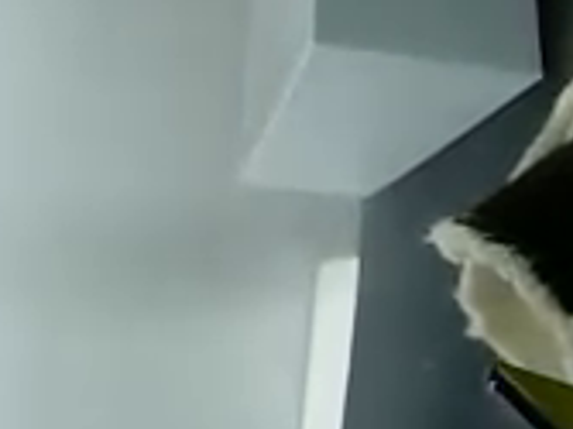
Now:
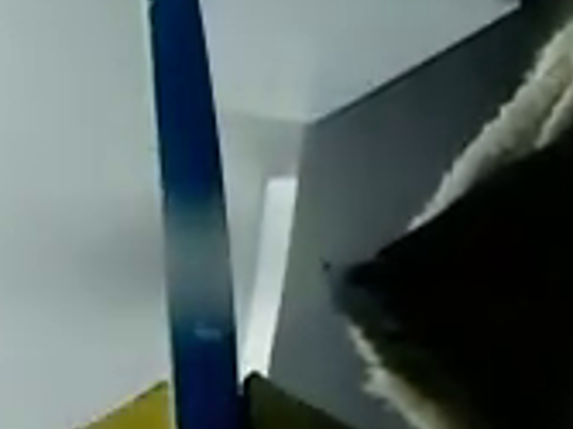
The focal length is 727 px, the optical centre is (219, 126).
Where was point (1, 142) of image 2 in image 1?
[61, 243]
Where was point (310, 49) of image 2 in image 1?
[375, 131]
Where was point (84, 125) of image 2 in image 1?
[140, 224]
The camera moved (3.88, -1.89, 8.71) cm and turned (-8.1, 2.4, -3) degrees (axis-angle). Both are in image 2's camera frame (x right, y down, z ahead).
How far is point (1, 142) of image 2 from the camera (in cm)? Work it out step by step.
Same point in image 1: (61, 243)
Lens distortion: too large to triangulate
Depth by eye ≈ 152.6 cm
